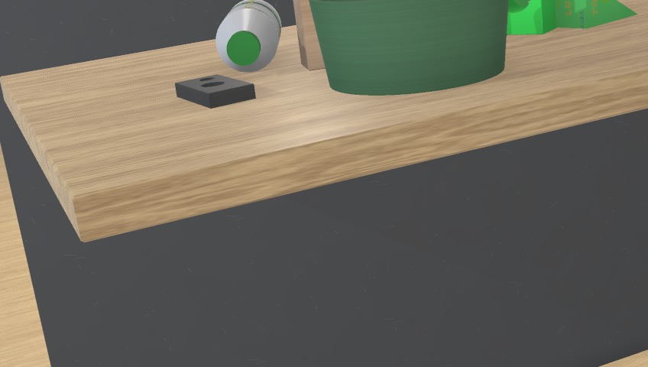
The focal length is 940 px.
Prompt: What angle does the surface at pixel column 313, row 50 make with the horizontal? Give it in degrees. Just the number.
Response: 90

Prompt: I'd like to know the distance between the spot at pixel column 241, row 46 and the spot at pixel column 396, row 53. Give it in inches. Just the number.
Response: 8

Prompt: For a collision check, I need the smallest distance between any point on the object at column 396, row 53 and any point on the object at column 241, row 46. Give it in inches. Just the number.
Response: 3

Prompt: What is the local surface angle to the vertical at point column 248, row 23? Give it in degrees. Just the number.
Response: 58

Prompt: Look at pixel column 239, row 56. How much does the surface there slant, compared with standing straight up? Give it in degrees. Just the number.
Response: 0

